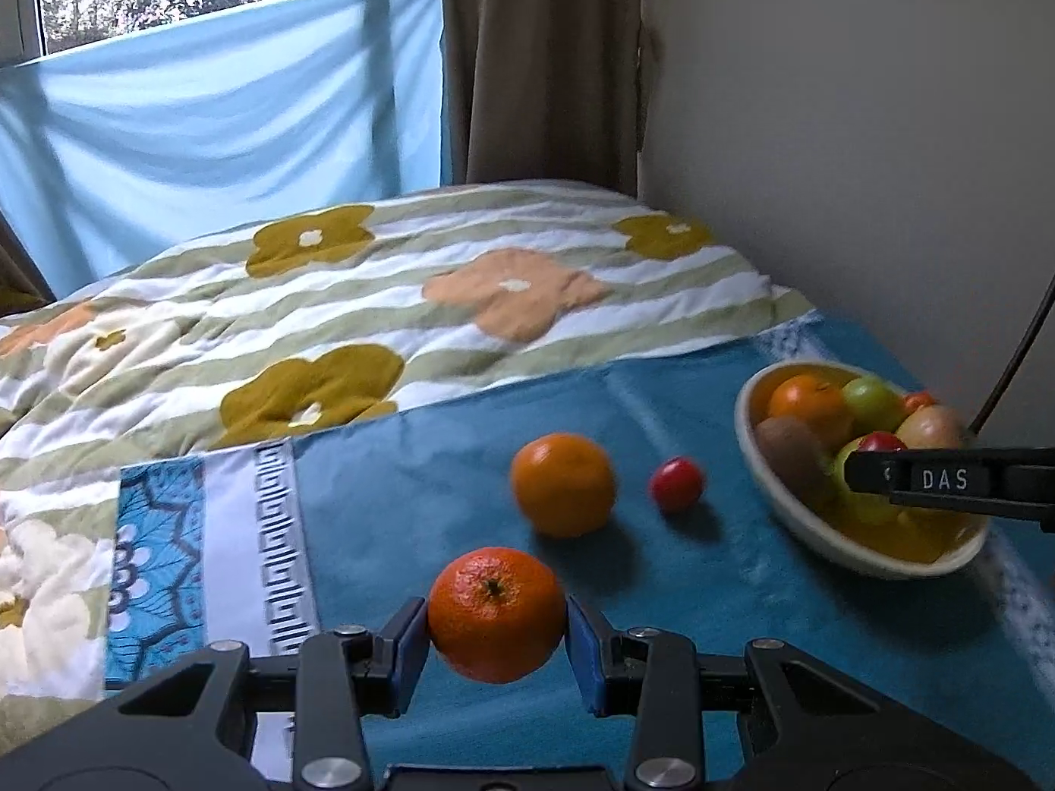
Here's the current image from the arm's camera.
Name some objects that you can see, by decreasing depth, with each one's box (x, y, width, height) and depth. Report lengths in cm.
- white bowl: [735, 360, 253, 220]; 34.8 cm
- green apple: [842, 375, 64, 58]; 32.7 cm
- orange fruit: [769, 374, 85, 80]; 32.1 cm
- small red fruit: [648, 457, 57, 57]; 31.1 cm
- brown kiwi: [754, 416, 82, 95]; 29.6 cm
- orange fruit: [510, 433, 106, 105]; 28.7 cm
- green apple: [833, 438, 67, 87]; 28.3 cm
- orange fruit: [427, 547, 139, 137]; 13.1 cm

